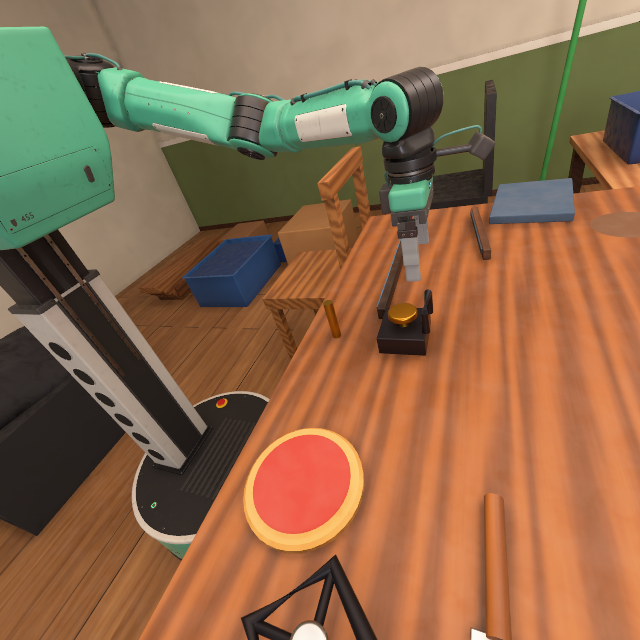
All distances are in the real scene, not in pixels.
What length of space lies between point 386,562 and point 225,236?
3226 millimetres

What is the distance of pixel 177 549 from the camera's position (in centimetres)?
105.1

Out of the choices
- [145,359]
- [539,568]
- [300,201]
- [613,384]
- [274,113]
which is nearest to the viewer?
[539,568]

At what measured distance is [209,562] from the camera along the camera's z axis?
1.472 ft

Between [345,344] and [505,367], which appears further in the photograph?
[345,344]

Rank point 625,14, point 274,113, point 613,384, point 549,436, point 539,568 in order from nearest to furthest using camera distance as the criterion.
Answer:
point 539,568, point 549,436, point 613,384, point 274,113, point 625,14

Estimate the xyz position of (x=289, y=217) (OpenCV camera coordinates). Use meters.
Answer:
(-0.342, -1.150, 3.837)

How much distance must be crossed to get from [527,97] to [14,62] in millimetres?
3093

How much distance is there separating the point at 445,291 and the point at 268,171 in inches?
128.55

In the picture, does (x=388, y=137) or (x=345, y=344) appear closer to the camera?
(x=388, y=137)

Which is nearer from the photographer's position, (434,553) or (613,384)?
(434,553)

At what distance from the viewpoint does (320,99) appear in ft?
1.68

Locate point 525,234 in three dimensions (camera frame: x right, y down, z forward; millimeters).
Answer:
(540, -225, 899)

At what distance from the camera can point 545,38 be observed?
2.31m

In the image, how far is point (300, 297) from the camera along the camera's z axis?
1.48 meters

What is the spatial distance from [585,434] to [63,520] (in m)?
1.92

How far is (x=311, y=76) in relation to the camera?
292.2 cm

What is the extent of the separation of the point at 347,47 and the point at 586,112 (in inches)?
72.94

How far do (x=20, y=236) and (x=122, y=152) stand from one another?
3503 millimetres

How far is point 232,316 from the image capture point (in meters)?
2.49

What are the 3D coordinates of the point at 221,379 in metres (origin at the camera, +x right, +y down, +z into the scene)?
(-0.564, 0.340, 1.957)

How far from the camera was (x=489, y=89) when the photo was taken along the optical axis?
1628mm

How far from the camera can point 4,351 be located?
1.52 meters
